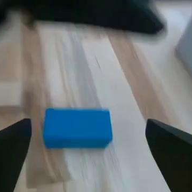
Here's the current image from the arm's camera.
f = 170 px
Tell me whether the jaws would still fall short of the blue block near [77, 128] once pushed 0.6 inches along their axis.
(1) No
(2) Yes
(2)

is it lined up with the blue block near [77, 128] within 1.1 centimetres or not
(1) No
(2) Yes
(1)

